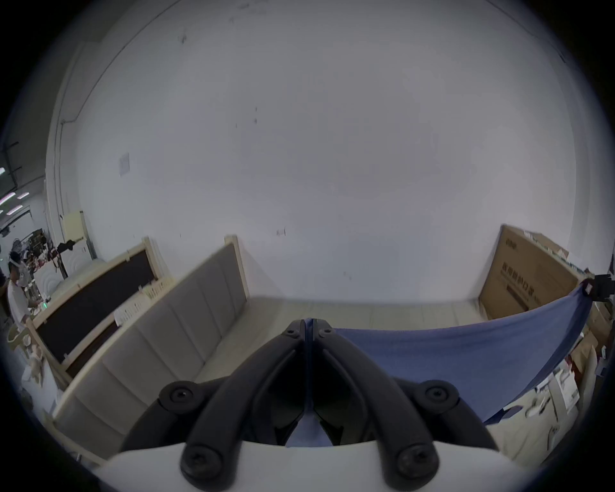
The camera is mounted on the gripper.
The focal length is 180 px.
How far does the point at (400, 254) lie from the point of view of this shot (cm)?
81.6 centimetres.

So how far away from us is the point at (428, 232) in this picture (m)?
0.748 metres.

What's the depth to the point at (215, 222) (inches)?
36.5 inches.

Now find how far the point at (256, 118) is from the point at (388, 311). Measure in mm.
1147 millimetres.

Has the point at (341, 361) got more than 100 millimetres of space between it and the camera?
No.

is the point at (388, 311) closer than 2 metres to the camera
Yes.

